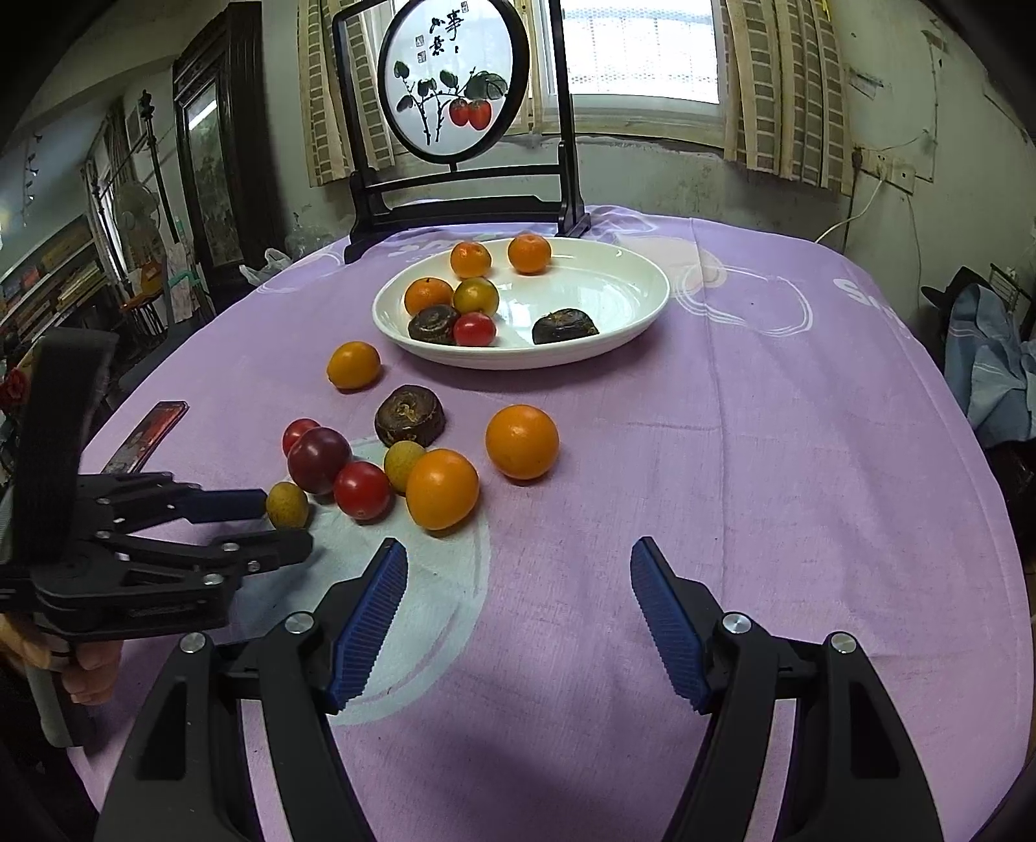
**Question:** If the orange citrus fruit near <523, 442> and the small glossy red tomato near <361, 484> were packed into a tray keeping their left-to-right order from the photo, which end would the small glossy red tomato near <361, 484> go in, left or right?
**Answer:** Left

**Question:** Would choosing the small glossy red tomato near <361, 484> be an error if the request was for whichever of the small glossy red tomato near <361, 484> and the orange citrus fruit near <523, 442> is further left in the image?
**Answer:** No

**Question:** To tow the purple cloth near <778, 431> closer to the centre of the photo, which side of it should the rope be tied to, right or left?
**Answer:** Left

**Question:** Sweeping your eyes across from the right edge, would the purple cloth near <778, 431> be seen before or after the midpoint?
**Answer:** Before

